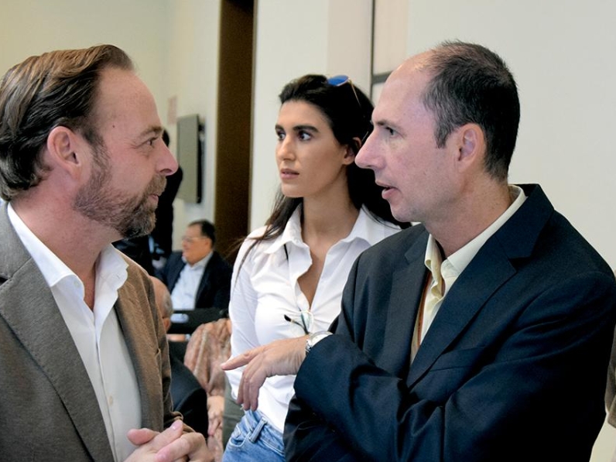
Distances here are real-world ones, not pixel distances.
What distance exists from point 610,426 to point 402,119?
1.83 metres

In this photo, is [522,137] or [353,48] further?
[353,48]

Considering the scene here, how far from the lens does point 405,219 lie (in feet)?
5.83

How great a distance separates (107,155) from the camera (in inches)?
64.1

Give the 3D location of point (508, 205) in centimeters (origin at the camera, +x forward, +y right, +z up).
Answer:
(180, 43, 5)

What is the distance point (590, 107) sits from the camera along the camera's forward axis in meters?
3.07

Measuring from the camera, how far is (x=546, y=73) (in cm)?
331

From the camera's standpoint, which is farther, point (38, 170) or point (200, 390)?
point (200, 390)

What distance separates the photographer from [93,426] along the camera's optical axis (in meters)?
1.48

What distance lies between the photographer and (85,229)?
1.62m

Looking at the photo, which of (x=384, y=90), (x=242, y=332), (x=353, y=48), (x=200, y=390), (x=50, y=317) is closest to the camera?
(x=50, y=317)

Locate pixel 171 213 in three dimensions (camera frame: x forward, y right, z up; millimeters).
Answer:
(8383, -1370, 171)

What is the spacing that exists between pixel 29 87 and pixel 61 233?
0.92ft

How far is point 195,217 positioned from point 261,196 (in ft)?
13.7

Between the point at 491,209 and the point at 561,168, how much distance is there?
1.60 m

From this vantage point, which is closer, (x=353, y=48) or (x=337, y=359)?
(x=337, y=359)

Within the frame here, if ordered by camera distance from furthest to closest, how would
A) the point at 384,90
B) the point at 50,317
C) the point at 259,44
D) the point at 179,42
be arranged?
the point at 179,42 > the point at 259,44 > the point at 384,90 > the point at 50,317

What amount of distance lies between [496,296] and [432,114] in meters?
0.40

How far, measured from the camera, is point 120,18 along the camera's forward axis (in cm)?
1254

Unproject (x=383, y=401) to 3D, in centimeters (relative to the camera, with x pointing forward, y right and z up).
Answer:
(158, 14, -32)

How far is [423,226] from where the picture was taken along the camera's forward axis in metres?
1.90

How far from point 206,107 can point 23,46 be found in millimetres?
3898

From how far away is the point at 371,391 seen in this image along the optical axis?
5.30ft
